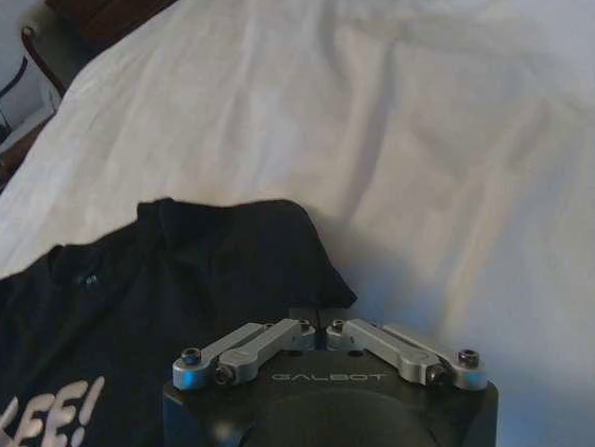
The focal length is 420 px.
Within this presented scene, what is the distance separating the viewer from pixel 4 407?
1.251 feet

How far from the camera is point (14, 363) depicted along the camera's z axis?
0.422 m

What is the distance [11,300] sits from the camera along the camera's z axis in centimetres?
48.9

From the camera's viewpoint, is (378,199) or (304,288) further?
(378,199)

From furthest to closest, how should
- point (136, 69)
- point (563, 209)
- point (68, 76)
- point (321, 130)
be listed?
point (68, 76)
point (136, 69)
point (321, 130)
point (563, 209)

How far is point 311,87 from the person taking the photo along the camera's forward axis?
0.430 metres

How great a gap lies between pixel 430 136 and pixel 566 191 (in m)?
0.118

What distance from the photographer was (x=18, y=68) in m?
3.158

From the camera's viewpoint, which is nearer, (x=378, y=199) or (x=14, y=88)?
(x=378, y=199)

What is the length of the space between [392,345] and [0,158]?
1.896 m

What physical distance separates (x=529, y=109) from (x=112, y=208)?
469 mm

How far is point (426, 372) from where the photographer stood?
0.421 ft

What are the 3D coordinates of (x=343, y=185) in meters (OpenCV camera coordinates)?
(0.036, -0.029, 0.325)

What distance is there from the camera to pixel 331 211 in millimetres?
315

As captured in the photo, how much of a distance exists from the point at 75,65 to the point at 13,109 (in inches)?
39.00

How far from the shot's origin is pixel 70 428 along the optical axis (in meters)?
0.319

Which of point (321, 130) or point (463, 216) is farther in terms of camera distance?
point (321, 130)

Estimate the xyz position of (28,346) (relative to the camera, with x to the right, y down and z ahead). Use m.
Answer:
(-0.282, 0.129, 0.429)

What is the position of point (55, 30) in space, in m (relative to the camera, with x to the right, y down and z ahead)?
(-1.538, -1.230, 2.590)

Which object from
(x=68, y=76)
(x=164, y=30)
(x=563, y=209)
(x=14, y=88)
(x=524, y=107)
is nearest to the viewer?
(x=563, y=209)

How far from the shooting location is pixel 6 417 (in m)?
0.359

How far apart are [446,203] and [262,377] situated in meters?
0.171

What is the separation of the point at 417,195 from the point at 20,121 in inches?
156.20
